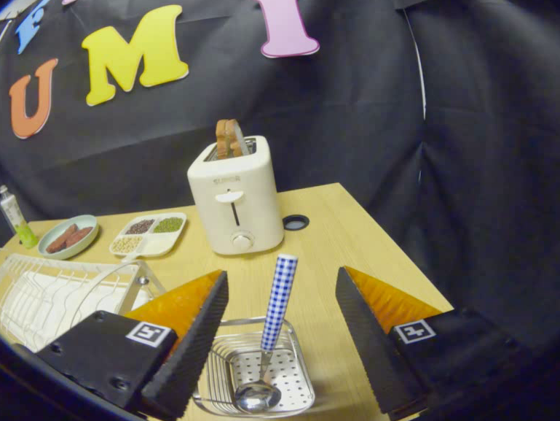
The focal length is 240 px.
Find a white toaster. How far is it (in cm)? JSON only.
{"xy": [232, 182], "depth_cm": 30.4}
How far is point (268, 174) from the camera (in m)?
0.319
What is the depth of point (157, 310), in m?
0.085
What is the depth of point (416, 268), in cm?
26.5
